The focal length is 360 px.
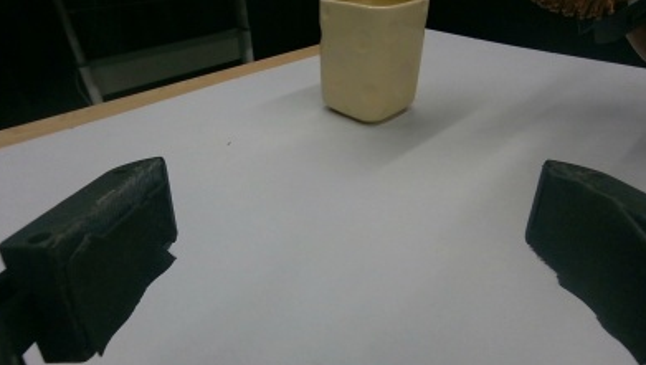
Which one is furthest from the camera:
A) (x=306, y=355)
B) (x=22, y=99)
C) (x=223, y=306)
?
(x=22, y=99)

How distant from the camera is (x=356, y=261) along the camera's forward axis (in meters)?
0.219

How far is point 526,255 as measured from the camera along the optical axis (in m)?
0.221

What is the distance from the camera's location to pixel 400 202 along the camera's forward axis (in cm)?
26.5

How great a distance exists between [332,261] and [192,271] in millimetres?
84

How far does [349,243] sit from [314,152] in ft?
0.380

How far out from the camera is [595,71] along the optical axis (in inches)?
18.89

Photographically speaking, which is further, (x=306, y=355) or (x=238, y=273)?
(x=238, y=273)

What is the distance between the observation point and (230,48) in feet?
6.044

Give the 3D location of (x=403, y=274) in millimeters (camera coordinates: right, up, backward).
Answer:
(48, -54, -210)

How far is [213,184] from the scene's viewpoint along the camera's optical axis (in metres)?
0.286

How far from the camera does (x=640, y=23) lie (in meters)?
0.262

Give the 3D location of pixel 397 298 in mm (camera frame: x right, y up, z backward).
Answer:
(41, -64, -197)

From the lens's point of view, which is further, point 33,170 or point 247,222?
point 33,170

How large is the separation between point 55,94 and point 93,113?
4.296 feet

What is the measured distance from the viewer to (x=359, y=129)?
359mm

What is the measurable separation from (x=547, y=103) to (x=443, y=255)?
0.288m

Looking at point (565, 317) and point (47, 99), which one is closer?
point (565, 317)

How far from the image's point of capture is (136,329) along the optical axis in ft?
0.599

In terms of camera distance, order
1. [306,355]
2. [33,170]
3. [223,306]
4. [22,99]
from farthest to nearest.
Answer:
[22,99] → [33,170] → [223,306] → [306,355]

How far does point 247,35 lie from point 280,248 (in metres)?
1.808

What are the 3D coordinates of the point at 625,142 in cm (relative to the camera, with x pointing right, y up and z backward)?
(28.4, 3.7, -33.1)

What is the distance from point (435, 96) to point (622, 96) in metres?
0.218
